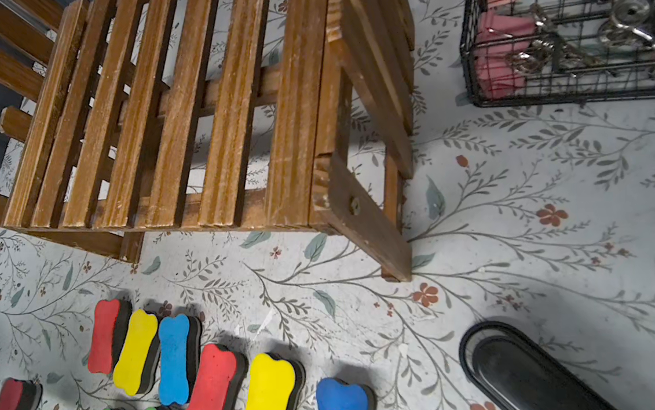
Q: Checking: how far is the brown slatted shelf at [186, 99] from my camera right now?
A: about 231 mm
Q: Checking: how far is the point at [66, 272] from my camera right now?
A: about 438 mm
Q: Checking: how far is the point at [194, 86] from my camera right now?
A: about 232 mm
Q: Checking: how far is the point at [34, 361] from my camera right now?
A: about 413 mm
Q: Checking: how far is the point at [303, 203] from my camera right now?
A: about 181 mm
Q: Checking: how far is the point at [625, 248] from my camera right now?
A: about 273 mm
